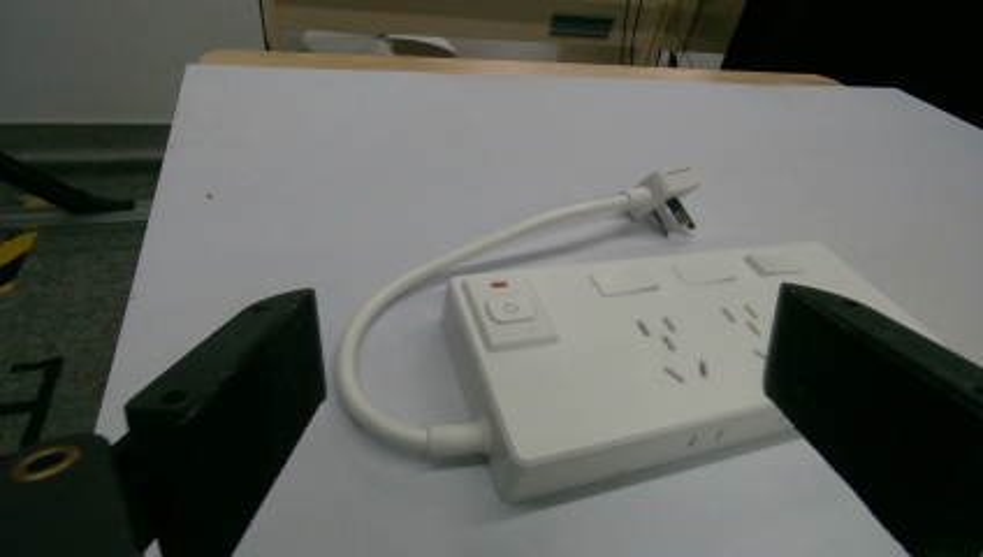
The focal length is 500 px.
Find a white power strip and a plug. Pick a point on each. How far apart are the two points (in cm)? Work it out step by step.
White power strip: pixel (608, 353), depth: about 18.8 cm
Plug: pixel (659, 191), depth: about 28.1 cm
Difference across the image: about 9.2 cm
Depth difference = 28.1 - 18.8 = 9.3 cm
Total distance = sqrt(difference across the image^2 + depth difference^2) = sqrt(9.2^2 + 9.3^2) = 13.1 cm
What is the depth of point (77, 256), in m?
1.06
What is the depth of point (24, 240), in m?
1.07
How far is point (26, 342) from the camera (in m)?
0.89
